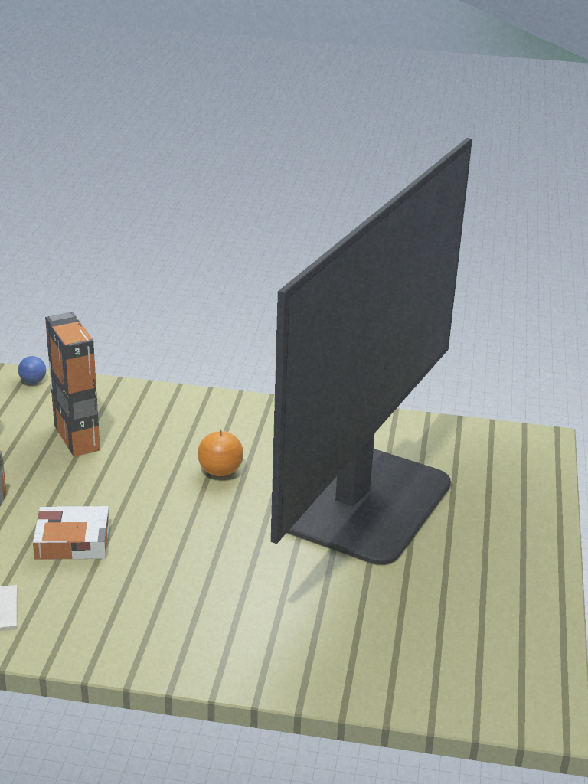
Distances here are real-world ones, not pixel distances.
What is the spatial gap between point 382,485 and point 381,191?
285.5 centimetres

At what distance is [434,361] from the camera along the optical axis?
1.72 metres

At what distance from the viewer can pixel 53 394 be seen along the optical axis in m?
1.72

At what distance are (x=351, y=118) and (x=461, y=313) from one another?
1.68 metres

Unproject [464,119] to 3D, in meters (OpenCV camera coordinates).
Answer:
(0.696, -1.115, 5.045)

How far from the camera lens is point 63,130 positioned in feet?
15.69

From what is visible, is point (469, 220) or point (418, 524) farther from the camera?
point (469, 220)

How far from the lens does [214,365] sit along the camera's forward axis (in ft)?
10.84

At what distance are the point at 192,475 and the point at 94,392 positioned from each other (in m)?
0.17

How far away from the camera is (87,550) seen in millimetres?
1506

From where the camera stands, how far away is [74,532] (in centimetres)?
151.3

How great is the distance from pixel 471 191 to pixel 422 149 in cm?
42.1

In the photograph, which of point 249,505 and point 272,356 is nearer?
point 249,505

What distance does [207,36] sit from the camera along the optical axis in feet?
19.47

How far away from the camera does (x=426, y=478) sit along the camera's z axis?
5.455ft

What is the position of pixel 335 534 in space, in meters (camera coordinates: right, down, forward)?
(0.052, 0.180, 1.554)

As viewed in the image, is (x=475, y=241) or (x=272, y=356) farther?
(x=475, y=241)
